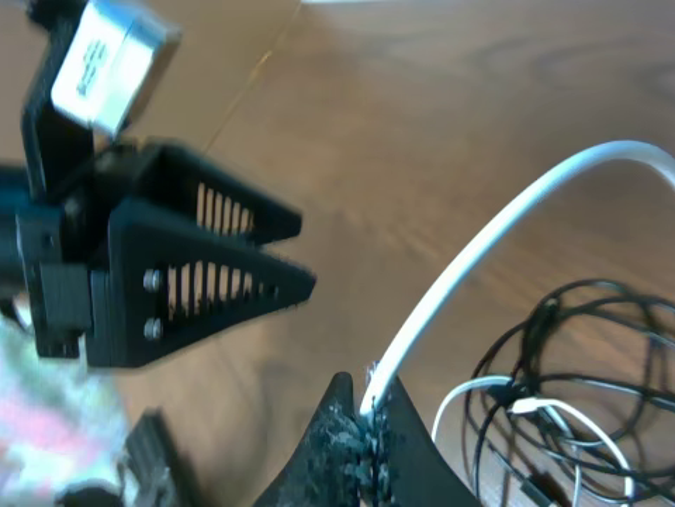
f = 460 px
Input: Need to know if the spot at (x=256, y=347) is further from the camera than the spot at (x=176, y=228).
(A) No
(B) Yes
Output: B
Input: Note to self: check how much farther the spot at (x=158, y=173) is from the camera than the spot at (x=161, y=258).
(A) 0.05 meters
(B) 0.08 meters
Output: A
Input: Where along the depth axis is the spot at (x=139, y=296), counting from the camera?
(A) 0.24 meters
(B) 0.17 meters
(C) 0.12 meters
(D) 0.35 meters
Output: B
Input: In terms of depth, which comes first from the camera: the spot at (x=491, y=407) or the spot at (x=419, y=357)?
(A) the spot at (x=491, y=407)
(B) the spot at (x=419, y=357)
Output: A
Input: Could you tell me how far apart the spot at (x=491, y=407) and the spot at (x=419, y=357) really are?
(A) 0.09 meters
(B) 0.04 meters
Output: A
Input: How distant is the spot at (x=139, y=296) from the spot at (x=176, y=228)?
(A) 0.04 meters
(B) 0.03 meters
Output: B
